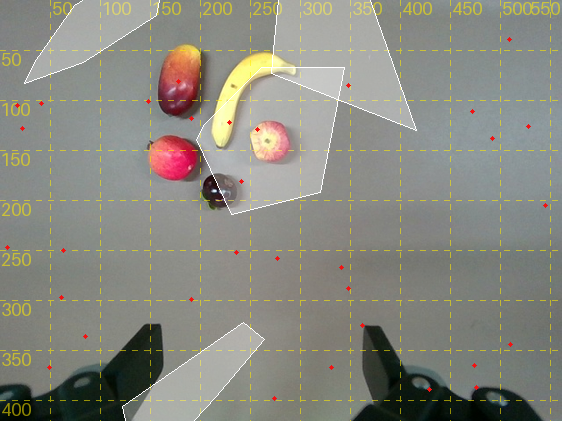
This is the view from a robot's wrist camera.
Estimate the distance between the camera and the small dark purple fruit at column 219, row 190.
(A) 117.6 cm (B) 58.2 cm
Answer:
B
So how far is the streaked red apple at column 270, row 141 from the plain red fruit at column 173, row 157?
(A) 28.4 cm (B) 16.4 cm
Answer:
B
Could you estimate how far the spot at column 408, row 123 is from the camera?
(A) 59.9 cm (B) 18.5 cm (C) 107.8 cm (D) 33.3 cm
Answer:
A
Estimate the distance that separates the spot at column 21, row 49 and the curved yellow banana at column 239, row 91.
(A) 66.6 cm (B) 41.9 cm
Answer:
B
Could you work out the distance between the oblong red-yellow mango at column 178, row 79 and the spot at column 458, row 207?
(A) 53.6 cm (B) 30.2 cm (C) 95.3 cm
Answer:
A
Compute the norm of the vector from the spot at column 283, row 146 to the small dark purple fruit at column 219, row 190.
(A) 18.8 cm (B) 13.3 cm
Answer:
B
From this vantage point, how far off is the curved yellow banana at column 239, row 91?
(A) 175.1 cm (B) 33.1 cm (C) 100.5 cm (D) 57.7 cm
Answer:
D
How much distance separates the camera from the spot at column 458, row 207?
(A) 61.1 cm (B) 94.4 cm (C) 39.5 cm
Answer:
A
